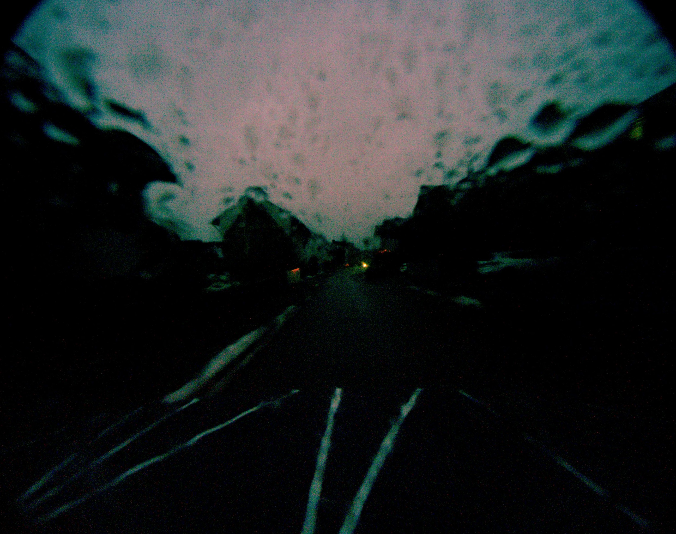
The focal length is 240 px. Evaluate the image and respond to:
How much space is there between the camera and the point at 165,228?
931 centimetres

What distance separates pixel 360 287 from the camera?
17.5 meters

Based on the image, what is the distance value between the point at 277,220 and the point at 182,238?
18983mm

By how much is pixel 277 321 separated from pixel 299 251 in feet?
88.0

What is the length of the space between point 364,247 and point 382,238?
17.3 metres

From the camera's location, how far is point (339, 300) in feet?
38.2

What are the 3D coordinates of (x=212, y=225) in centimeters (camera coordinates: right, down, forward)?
(-1522, -533, 2861)

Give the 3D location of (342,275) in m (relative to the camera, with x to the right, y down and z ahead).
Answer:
(0.47, 0.96, 37.96)

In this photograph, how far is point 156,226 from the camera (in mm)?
9088

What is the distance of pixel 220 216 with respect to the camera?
92.6ft

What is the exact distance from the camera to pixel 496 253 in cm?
1589

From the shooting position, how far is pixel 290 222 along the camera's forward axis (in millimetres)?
28575

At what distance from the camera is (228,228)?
93.5 ft

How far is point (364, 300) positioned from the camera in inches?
450

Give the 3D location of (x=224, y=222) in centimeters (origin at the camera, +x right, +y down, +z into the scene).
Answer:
(-1375, -570, 2842)
